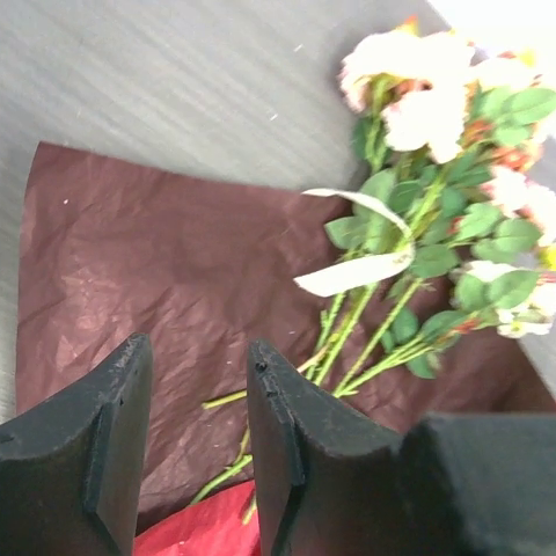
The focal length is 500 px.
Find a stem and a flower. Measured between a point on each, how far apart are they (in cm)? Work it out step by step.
Stem: pixel (240, 463), depth ≈ 43.1 cm
Flower: pixel (424, 118), depth ≈ 43.8 cm
Offset across the image ≈ 34.2 cm
Depth offset = 43.8 − 43.1 = 0.7 cm
Distance = √(offset across the image² + depth offset²) = √(34.2² + 0.7²) = 34.2 cm
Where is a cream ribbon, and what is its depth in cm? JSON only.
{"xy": [357, 272], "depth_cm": 43.4}
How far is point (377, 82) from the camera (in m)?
0.454
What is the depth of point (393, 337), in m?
0.497
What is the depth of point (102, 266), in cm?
36.1
